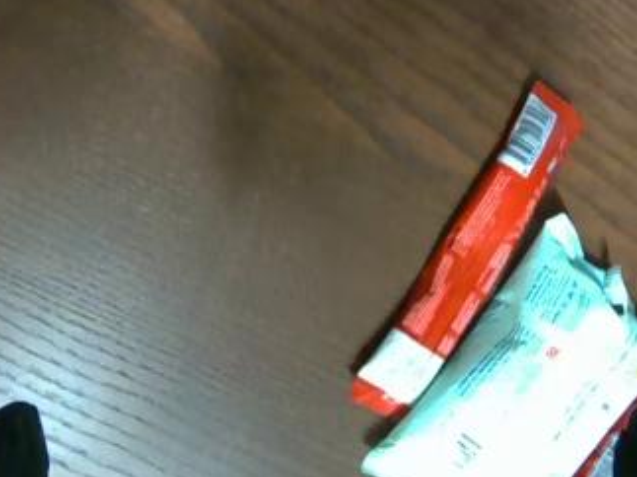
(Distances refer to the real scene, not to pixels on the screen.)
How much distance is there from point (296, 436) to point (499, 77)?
0.176m

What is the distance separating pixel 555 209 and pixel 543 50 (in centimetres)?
7.0

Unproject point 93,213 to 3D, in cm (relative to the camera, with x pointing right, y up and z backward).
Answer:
(-8.7, 1.0, -25.0)

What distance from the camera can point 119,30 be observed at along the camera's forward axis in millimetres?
245

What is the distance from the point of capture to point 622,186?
0.945 ft

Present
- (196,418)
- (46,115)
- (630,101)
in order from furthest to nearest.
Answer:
(630,101)
(196,418)
(46,115)

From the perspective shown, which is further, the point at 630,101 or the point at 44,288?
the point at 630,101

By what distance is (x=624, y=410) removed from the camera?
0.901 ft

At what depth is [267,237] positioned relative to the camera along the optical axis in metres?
0.262

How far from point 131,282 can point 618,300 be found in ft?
0.669

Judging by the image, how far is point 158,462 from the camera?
262 mm

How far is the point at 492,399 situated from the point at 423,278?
0.056 metres

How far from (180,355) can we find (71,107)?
10.6cm

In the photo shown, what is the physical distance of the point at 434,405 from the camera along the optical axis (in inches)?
10.34

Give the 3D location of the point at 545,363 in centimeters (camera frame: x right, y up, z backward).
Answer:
(9.1, -5.0, -25.9)

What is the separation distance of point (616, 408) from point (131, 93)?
0.238 meters

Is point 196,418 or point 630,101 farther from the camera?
point 630,101

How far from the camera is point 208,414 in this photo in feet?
0.867

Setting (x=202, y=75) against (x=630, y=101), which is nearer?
(x=202, y=75)

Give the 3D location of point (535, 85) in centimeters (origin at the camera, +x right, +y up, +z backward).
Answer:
(9.3, 6.5, -27.0)

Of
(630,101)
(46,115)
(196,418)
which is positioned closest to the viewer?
(46,115)

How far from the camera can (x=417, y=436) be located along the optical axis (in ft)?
0.859

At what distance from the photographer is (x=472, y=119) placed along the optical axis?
27.3 cm
